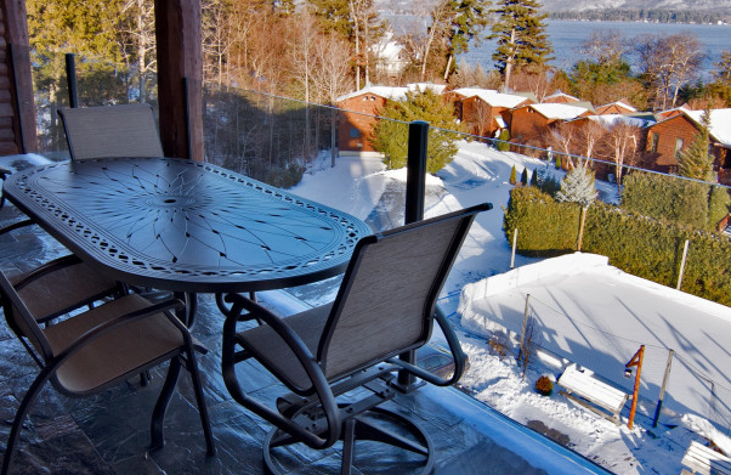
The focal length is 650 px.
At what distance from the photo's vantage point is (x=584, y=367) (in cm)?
1471

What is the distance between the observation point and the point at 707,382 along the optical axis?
14118 mm

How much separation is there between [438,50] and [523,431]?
113 ft

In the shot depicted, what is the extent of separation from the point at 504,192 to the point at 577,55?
136ft

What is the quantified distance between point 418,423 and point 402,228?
0.95 metres

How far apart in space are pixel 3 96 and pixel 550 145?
2679 centimetres

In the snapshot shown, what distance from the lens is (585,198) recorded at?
4.55 meters

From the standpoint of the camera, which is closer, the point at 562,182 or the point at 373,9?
the point at 562,182

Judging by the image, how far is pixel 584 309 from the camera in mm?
12283

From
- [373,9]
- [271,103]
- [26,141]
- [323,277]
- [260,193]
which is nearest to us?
[323,277]

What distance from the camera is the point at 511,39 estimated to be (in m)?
37.9

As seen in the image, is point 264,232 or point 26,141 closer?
point 264,232

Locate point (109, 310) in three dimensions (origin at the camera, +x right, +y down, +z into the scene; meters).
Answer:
(-0.77, 0.22, 1.91)

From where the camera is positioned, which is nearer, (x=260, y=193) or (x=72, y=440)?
(x=72, y=440)

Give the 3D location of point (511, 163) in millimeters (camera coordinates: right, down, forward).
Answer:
(770, -392, 3449)

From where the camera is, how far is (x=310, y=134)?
3.45 m

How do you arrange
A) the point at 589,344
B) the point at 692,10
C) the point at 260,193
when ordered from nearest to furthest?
the point at 260,193 → the point at 589,344 → the point at 692,10

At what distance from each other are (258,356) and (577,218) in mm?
5083

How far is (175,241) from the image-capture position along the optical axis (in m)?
1.91

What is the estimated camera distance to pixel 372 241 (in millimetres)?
1319

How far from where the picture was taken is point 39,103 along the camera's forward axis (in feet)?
20.3

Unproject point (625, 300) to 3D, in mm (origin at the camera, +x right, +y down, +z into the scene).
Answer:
(3488, 843, 8918)

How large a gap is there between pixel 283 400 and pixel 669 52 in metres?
44.3
